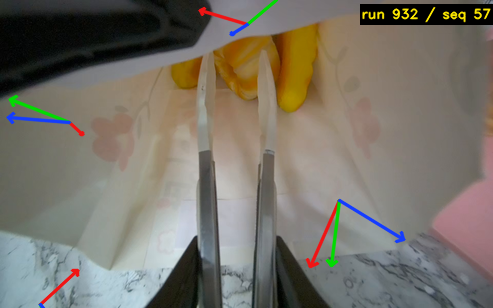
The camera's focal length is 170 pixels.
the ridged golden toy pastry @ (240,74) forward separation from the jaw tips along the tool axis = 15 cm
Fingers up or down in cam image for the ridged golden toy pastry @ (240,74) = up
